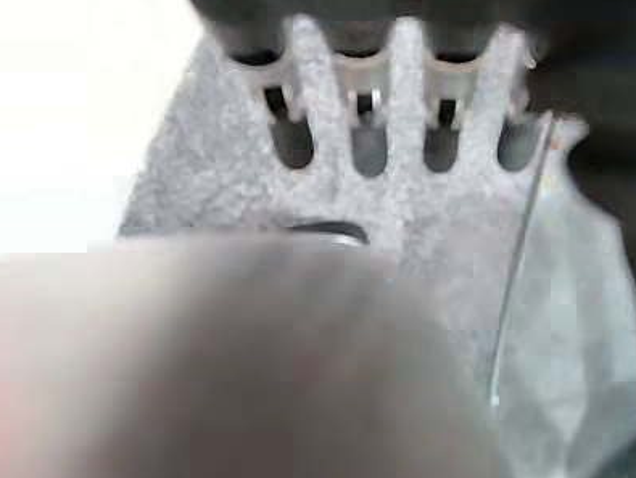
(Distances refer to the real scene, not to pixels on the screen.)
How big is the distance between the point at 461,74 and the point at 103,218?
0.566m

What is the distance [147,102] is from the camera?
0.634 m

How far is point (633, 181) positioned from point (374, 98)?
11.0cm

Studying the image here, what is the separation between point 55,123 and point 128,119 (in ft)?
0.234

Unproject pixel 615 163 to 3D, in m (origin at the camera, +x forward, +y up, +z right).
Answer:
(0.051, 0.008, 0.032)

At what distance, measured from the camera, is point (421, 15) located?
3.44 inches

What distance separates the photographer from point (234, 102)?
2.113ft

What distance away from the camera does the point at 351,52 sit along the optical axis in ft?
0.425

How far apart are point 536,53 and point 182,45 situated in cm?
63.5

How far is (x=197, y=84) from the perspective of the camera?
64.1 centimetres

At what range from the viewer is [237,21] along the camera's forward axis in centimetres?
9.6

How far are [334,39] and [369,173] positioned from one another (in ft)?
0.210

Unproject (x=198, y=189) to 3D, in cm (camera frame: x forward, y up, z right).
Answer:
(63.9, 5.7, -13.7)

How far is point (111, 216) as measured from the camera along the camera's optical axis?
62.5 cm

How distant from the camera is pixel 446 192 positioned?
2.089 feet

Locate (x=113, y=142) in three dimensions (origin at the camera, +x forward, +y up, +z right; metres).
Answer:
(0.628, 0.106, -0.224)

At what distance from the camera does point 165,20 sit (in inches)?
25.06

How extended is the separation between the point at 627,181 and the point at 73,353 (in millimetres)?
162
